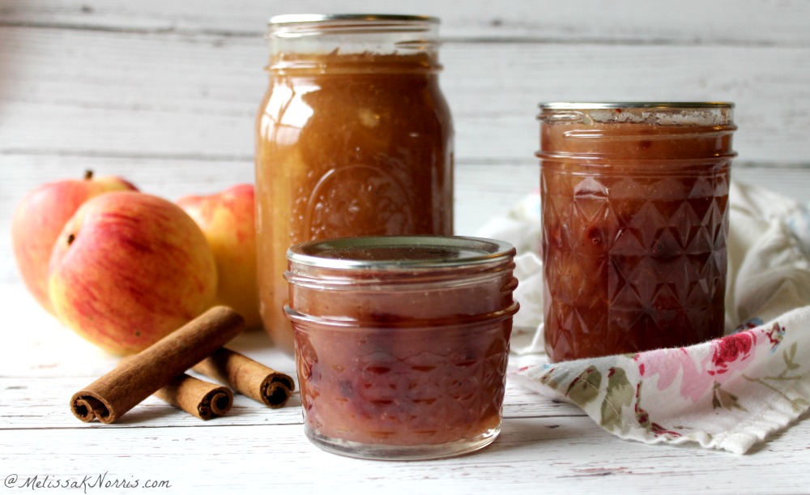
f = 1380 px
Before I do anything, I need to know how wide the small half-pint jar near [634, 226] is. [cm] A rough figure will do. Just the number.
7
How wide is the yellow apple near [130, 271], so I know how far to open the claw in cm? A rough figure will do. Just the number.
7
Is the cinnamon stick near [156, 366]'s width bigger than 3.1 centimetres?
nope
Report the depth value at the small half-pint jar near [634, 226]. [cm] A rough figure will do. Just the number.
48
